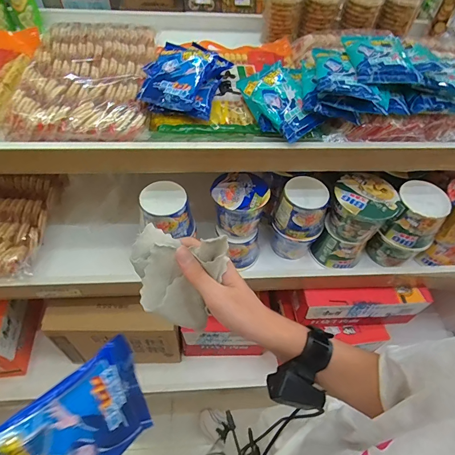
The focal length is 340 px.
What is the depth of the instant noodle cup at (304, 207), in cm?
82.0
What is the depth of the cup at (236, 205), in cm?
81.4
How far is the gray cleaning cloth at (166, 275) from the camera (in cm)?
38.2
